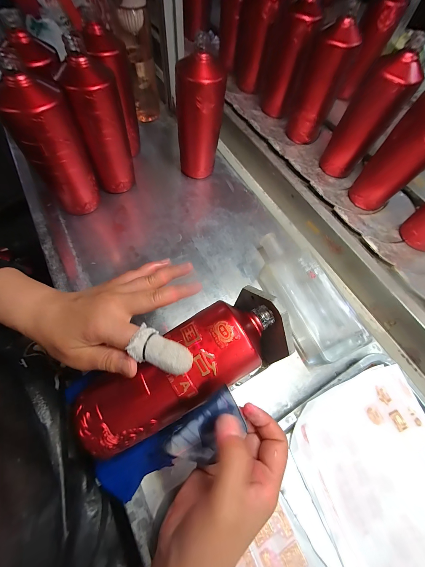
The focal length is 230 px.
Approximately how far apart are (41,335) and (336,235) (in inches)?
18.59

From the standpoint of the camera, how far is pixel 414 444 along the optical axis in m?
0.31

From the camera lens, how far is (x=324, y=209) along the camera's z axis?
1.502ft

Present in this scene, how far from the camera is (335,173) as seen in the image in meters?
0.51

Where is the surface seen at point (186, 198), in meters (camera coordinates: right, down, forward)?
(-0.055, -0.181, 0.488)

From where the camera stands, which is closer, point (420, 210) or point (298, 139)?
point (420, 210)

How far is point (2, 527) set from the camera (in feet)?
0.54

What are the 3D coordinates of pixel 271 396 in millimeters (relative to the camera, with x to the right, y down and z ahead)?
(86, 165, 337)

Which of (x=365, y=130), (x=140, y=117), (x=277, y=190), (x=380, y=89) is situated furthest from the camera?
(x=140, y=117)

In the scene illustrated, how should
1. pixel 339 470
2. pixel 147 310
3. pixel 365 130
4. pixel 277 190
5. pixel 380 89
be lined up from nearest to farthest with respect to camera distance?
1. pixel 147 310
2. pixel 339 470
3. pixel 380 89
4. pixel 365 130
5. pixel 277 190

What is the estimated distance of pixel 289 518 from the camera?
26.8 centimetres

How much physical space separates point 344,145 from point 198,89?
1.020 feet

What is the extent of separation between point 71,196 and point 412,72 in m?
0.60

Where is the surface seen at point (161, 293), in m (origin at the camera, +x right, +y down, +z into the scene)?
(-0.051, 0.010, 0.230)

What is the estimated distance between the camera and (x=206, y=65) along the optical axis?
35.4 cm

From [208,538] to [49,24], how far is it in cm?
97.6

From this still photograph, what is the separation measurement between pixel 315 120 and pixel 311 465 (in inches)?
25.57

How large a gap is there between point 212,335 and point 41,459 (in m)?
0.22

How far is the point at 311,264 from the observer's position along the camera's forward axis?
38.3cm

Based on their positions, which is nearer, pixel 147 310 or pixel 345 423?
pixel 147 310

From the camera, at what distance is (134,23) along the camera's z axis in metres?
0.50

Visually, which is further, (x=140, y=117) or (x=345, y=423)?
(x=140, y=117)

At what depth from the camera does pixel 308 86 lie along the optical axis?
0.52 metres
